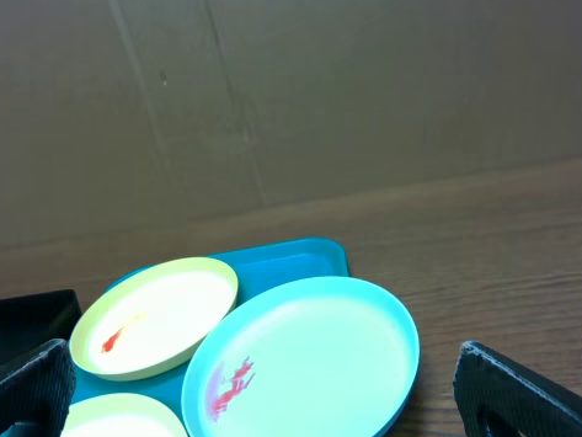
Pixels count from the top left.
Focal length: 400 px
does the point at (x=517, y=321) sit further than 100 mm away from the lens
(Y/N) Y.
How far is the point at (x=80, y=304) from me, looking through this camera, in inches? 19.8 in.
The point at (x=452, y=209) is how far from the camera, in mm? 512 mm.
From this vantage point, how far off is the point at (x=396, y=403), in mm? 272 mm.
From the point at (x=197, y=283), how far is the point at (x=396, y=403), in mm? 279 mm.
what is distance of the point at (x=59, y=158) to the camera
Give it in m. 0.671 m.
